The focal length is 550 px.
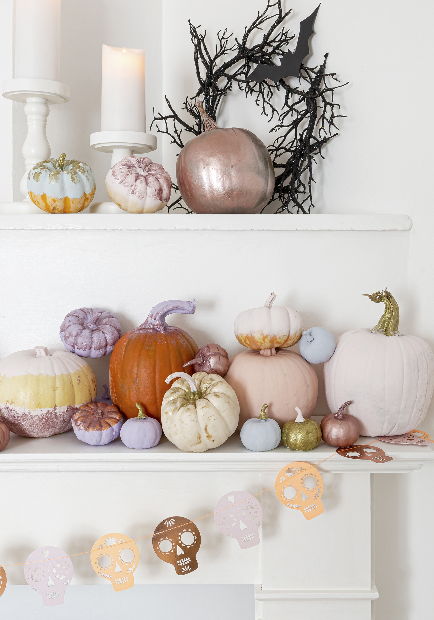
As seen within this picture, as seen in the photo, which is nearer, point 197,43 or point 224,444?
point 224,444

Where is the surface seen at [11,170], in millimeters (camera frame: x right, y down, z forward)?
(-471, -318, 1253)

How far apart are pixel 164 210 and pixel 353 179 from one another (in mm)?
509

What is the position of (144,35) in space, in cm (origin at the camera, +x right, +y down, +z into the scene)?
(-19, -71, 144)

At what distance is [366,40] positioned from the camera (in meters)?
1.01

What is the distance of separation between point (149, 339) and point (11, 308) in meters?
0.30

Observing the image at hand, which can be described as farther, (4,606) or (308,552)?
(4,606)

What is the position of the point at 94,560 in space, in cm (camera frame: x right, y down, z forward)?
(-20, 40, 85)

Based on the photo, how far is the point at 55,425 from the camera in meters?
0.89

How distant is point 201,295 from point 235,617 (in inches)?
27.8

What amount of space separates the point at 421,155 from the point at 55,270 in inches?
26.6

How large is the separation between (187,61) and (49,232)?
0.61 m

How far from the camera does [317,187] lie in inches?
45.6

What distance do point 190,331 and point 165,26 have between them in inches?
34.1

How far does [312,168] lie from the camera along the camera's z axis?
1.16 meters

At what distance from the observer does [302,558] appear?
904 millimetres

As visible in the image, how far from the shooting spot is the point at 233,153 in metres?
0.99

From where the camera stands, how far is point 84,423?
2.80ft

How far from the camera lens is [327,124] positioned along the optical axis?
3.62 feet

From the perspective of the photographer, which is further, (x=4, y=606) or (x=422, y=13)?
(x=4, y=606)

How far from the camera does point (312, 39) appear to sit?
43.7 inches
